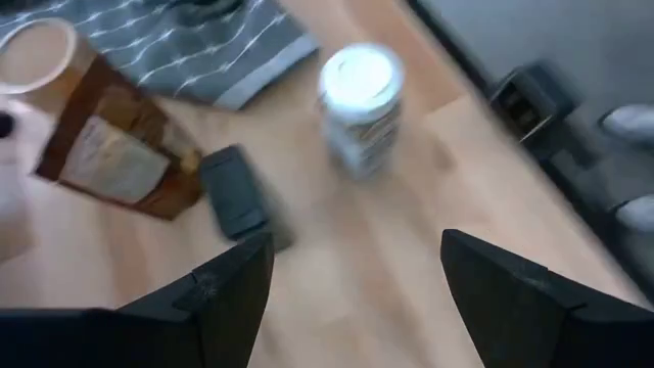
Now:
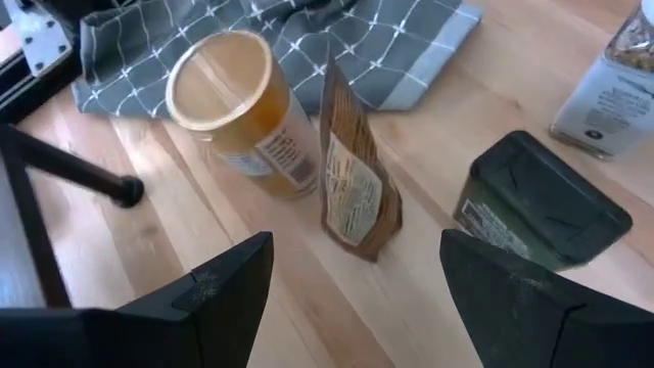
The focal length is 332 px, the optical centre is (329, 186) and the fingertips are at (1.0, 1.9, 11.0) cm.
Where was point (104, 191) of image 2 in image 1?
out of view
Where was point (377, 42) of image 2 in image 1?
[234, 49]
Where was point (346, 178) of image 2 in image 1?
[112, 151]
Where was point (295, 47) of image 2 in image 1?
[165, 36]
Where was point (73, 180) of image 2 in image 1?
out of view
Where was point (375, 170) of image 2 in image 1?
[161, 152]
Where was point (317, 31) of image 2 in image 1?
[191, 26]
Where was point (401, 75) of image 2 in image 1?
[236, 81]
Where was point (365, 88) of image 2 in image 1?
[205, 86]
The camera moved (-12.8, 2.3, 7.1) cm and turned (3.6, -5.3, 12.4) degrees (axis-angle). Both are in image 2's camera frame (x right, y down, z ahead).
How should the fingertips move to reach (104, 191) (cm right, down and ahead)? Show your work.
In image 1: out of view, so can't triangulate
Depth by eye ≈ 26.8 cm
Right of the camera = (x - centre x) * depth / focal length = (104 - 329) * 26.8 / 332 = -18.2 cm
Down from the camera = (y - centre y) * depth / focal length = (191 - 186) * 26.8 / 332 = 0.4 cm
Offset = (right, down, depth) - fingertips = (-18.2, 0.4, 26.8) - (1.0, 1.9, 11.0) = (-19.2, -1.5, 15.8) cm
Would closing now pinch that exact spot? no
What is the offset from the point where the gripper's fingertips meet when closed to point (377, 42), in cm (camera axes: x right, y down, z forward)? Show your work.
In image 1: (234, 49)
Lens distortion: small
Corrected for the turn = (234, 49) rotated by (-3.6, 5.3, -12.4) degrees = (244, 95)
Shift in x = 244 - 377 = -133 px
Pixels from centre = 244 - 329 = -85 px
Depth = (focal length * move right - pixels from centre * move ahead) / shift = (332 * (-12.8) - (-85) * 7.1) / (-133) = (-4249.6 - (-603.5)) / (-133) = -3646.1 / (-133) = 27.4 cm
Right of the camera = (x - centre x) * depth / focal length = (377 - 329) * 27.4 / 332 = 4.0 cm
Down from the camera = (y - centre y) * depth / focal length = (42 - 186) * 27.4 / 332 = -11.9 cm
Offset = (right, down, depth) - fingertips = (4.0, -11.9, 27.4) - (1.0, 1.9, 11.0) = (3.0, -13.8, 16.4) cm
Would closing now pinch that exact spot? no
